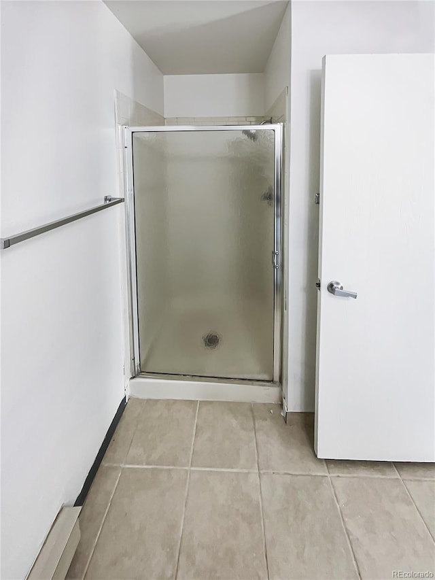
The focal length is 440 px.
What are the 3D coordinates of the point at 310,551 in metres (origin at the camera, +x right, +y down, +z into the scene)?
(0.33, 0.92, 1.55)

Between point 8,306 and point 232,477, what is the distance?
4.09ft

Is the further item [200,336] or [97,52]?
[200,336]

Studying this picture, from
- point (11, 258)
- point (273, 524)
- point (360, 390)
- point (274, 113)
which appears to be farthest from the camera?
point (274, 113)

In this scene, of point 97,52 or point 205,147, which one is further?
point 205,147

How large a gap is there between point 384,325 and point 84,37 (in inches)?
68.1

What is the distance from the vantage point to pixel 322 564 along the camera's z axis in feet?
4.91

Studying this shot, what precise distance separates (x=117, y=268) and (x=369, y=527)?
1.65 m

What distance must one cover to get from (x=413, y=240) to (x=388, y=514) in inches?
43.5

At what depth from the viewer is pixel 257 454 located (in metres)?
2.09

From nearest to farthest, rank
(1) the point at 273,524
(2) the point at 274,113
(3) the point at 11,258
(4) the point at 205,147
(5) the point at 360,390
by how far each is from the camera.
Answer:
(3) the point at 11,258, (1) the point at 273,524, (5) the point at 360,390, (4) the point at 205,147, (2) the point at 274,113

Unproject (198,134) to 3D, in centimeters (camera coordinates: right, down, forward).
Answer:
(-10, -82, 233)

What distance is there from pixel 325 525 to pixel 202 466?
593 mm

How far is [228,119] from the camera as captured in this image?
370 centimetres

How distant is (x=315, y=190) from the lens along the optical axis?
218cm

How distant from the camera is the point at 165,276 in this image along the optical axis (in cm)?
254

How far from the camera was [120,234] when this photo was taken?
2.41m

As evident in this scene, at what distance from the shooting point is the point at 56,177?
1.50m

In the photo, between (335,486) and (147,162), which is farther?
(147,162)

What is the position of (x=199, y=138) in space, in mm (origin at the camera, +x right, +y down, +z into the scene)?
(-96, -804, 2338)

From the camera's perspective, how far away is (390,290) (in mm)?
1893

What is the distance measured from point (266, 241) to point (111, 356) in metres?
1.02

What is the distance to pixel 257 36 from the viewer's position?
8.43ft
